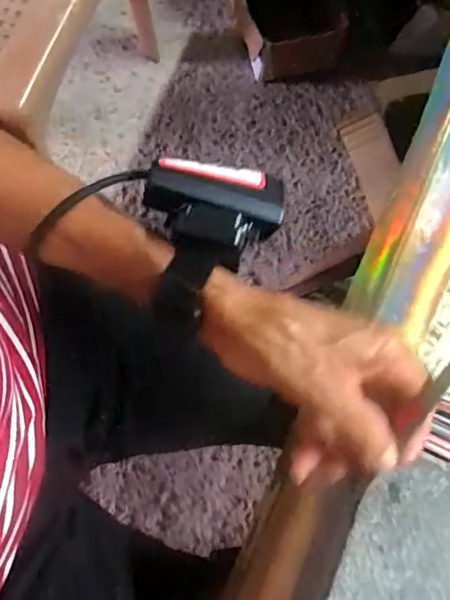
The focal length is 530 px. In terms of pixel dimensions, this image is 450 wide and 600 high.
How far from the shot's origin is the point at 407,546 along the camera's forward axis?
332 millimetres

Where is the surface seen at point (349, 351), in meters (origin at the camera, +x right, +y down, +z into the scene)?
(0.056, 0.022, 0.254)

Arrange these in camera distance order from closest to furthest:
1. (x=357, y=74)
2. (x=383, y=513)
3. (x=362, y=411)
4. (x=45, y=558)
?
(x=362, y=411)
(x=383, y=513)
(x=45, y=558)
(x=357, y=74)

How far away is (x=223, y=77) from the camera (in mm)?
945

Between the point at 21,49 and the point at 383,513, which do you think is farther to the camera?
the point at 21,49

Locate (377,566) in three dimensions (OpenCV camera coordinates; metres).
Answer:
(0.084, 0.147, 0.330)

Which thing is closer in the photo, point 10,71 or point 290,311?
point 290,311

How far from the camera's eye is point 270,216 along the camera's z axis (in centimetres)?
25.7

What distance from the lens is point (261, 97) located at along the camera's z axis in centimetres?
95.2

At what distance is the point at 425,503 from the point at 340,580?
2.57 inches

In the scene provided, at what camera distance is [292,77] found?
0.94m

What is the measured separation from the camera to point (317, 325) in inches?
10.02

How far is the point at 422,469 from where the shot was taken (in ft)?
1.10

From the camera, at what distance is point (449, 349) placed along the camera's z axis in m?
0.40

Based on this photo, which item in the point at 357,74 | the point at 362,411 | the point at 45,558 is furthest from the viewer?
the point at 357,74

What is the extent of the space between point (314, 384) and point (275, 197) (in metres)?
0.76

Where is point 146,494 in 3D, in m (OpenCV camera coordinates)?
(-0.133, 0.311, 0.913)

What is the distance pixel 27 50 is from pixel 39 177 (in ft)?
1.11

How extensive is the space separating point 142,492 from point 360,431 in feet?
2.40

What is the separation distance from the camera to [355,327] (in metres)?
0.26

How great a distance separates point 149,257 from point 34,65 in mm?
373

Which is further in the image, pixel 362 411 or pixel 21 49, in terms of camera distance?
pixel 21 49

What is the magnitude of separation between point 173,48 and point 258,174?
2.595ft
